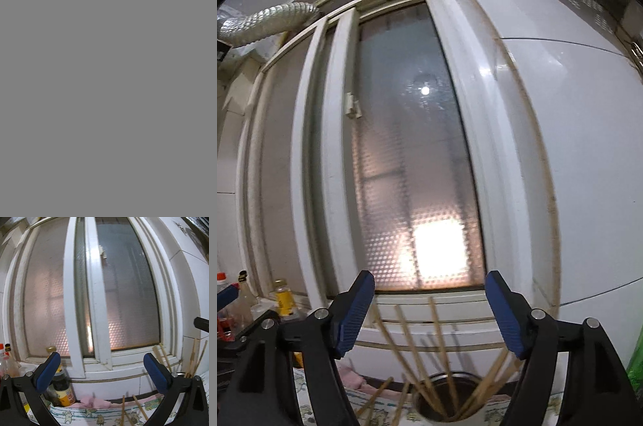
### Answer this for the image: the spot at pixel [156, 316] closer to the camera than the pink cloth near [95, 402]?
no

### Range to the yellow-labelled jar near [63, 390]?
The depth is 0.238 m.

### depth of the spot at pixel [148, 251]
Maybe 0.365 m.

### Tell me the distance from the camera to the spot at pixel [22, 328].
Somewhere near 0.329 m.

